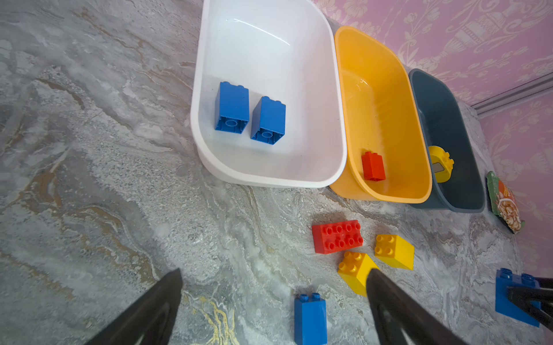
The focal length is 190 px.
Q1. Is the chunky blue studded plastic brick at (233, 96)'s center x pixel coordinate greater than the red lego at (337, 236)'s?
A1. No

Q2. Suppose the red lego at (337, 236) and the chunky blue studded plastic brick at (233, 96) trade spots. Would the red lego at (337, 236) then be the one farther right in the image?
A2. No

